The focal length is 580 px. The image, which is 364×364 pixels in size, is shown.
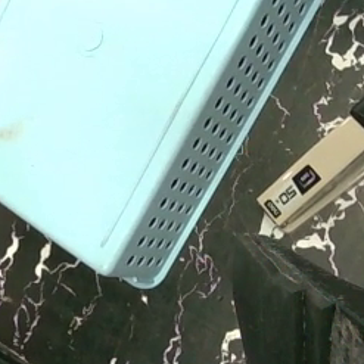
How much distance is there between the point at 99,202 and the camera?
37.6cm

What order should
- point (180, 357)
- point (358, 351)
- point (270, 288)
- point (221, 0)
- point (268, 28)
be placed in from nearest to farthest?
point (358, 351)
point (270, 288)
point (221, 0)
point (268, 28)
point (180, 357)

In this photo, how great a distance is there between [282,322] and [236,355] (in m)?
0.32

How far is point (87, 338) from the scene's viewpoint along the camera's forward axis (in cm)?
45.7

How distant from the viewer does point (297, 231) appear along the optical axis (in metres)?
0.42

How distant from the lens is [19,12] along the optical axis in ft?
1.36

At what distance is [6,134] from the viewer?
1.329ft

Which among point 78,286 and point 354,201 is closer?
point 354,201

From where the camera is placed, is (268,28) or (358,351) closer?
(358,351)

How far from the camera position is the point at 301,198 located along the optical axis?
1.248ft

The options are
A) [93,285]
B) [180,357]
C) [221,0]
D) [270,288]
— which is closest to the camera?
[270,288]

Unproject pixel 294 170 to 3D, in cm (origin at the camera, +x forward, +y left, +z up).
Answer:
(38.2, -7.0, 0.8)

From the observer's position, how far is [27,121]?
40.1 centimetres

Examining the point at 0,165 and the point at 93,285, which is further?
the point at 93,285

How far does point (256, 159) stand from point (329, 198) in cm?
5.7

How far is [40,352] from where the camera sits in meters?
0.47

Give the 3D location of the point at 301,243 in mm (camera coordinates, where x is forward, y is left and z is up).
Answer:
(414, -81, -43)

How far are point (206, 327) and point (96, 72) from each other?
199mm

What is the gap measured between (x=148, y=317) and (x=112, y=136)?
15.0 centimetres

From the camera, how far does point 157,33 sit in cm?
37.7

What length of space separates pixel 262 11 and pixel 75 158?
0.15 meters

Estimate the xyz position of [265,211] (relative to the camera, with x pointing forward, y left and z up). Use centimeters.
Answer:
(39.3, -5.4, -1.9)

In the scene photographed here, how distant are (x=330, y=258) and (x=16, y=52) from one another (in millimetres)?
264
